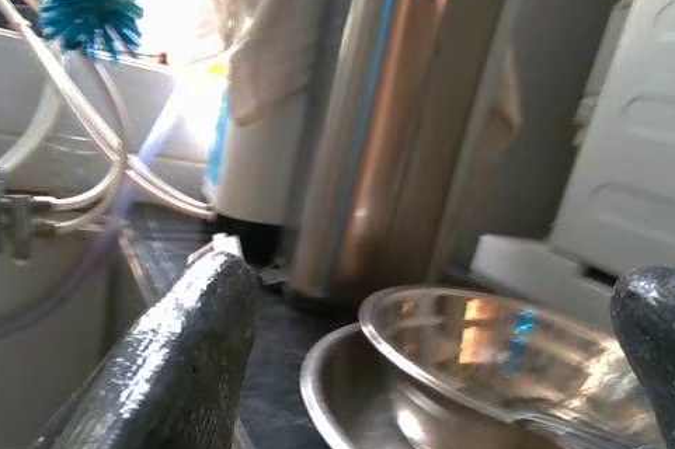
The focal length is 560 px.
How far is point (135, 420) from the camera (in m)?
0.059
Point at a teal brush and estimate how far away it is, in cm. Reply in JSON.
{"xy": [91, 11], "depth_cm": 32.6}
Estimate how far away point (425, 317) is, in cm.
27.5
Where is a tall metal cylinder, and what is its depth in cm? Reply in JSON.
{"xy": [413, 58], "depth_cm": 34.6}
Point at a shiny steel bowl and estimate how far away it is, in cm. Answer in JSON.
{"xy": [475, 355], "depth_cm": 27.9}
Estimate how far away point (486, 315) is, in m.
0.291
